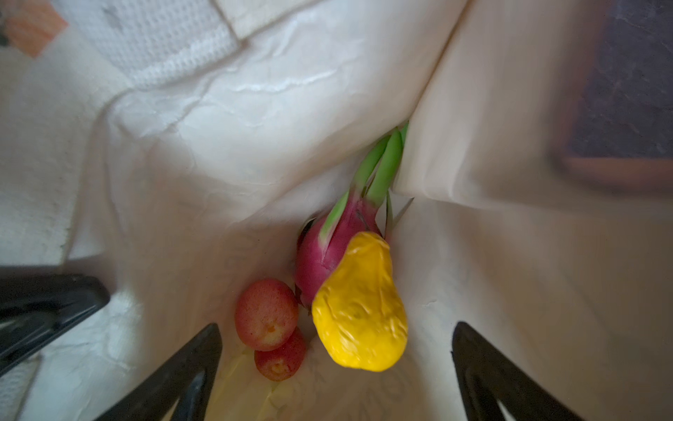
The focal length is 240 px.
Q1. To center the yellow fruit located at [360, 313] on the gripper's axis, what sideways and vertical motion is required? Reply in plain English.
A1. It's 0.7 inches to the right and 1.4 inches down.

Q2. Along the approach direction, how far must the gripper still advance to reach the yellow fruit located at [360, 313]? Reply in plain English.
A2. About 1.6 inches, forward only.

